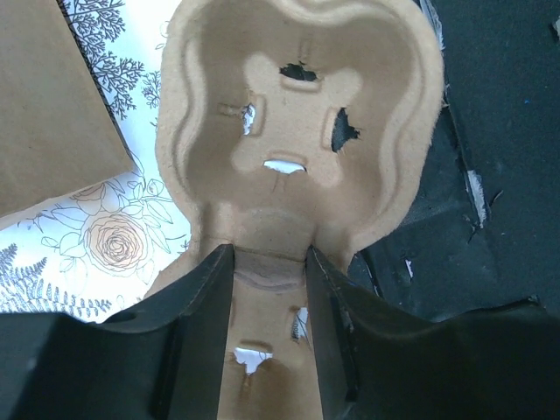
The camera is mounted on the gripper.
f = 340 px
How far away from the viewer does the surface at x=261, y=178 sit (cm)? 15.6 centimetres
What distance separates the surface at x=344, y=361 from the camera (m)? 0.069 metres
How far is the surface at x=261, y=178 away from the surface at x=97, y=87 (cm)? 10.0 centimetres
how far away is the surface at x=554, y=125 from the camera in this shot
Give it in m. 0.166 metres
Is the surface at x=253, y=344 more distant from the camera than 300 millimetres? no
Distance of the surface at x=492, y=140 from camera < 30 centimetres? yes
